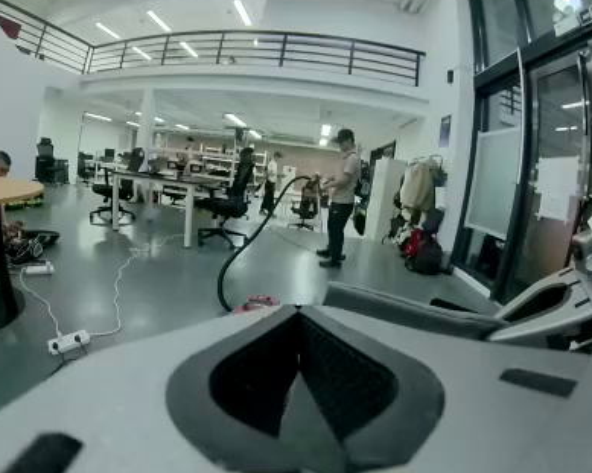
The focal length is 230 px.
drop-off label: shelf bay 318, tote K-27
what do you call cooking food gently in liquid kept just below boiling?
simmering

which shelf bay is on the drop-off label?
The label says shelf bay 318.

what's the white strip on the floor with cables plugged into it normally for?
It's a power strip, used to power several devices from one wall outlet.

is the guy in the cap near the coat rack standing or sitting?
standing

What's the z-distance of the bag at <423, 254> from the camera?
281 cm

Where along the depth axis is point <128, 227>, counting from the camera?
282 cm

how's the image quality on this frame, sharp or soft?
It's fairly soft and low-res, with fine detail smeared in the background.

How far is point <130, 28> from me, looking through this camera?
447 cm

